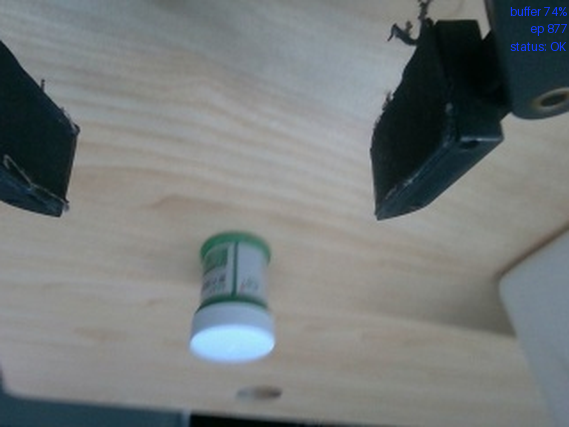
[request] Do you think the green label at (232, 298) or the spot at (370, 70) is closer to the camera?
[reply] The spot at (370, 70).
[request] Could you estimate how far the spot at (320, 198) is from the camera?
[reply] 19.0 cm.
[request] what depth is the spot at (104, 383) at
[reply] 37.0 cm.
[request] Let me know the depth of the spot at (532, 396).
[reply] 45.2 cm.
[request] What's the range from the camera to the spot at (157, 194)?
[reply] 18.1 cm.
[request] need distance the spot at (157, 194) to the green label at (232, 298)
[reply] 6.0 cm.
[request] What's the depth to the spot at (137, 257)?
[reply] 21.7 cm.
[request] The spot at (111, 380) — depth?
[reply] 36.5 cm.
